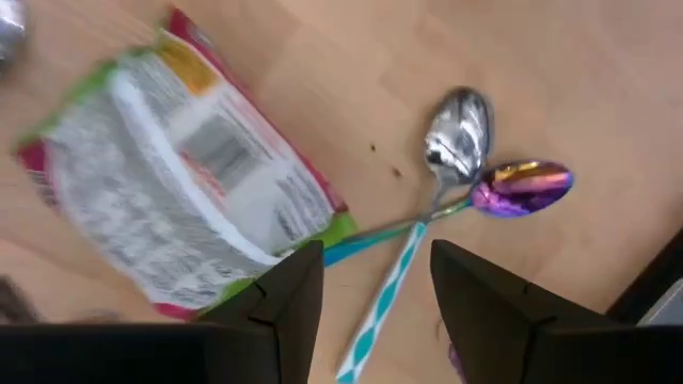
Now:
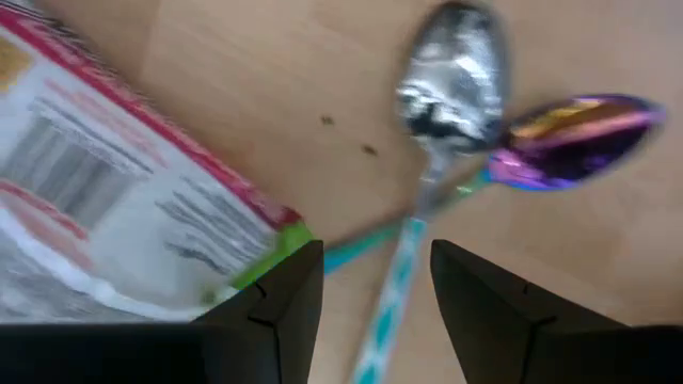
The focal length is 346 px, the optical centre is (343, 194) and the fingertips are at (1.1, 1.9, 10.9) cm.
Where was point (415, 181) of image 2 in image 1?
[423, 197]
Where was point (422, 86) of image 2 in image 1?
[438, 137]
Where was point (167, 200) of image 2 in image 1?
[282, 179]
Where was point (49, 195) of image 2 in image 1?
[208, 164]
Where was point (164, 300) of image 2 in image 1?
[261, 246]
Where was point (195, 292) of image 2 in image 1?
[272, 249]
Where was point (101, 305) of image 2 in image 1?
[225, 241]
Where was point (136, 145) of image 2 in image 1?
[267, 141]
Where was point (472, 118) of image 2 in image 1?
[464, 162]
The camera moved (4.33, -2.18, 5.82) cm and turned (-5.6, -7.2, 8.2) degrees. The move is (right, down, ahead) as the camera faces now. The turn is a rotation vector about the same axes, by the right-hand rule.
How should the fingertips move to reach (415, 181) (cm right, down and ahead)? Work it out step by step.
Match in image 1: (423, 197)
Lens distortion: small
Without the rotation = (423, 197) rotated by (5.6, 7.2, -8.2) degrees = (468, 147)
Parallax in x = 468 - 415 = 53 px
Pixels from centre = 468 - 343 = 125 px
Depth = (focal length * move right - pixels from centre * move ahead) / parallax = (346 * 4.33 - 125 * 5.82) / 53 = (1498.18 - 727.5) / 53 = 770.68 / 53 = 14.5 cm
Right of the camera = (x - centre x) * depth / focal length = (415 - 343) * 14.5 / 346 = 3.0 cm
Down from the camera = (y - centre y) * depth / focal length = (181 - 194) * 14.5 / 346 = -0.5 cm
Offset = (right, down, depth) - fingertips = (3.0, -0.5, 14.5) - (1.1, 1.9, 10.9) = (1.9, -2.4, 3.6) cm
If I closed now, would that point be between the fingertips? no
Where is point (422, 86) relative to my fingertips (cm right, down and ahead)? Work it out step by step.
Match in image 1: (438, 137)
Lens distortion: small
Without the rotation = (438, 137) rotated by (5.6, 7.2, -8.2) degrees = (477, 81)
Parallax in x = 477 - 422 = 55 px
Pixels from centre = 477 - 343 = 134 px
Depth = (focal length * move right - pixels from centre * move ahead) / parallax = (346 * 4.33 - 134 * 5.82) / 55 = (1498.18 - 779.88) / 55 = 718.3 / 55 = 13.1 cm
Right of the camera = (x - centre x) * depth / focal length = (422 - 343) * 13.1 / 346 = 3.0 cm
Down from the camera = (y - centre y) * depth / focal length = (86 - 194) * 13.1 / 346 = -4.1 cm
Offset = (right, down, depth) - fingertips = (3.0, -4.1, 13.1) - (1.1, 1.9, 10.9) = (1.9, -6.0, 2.2) cm
If I closed now, would that point be between the fingertips? no
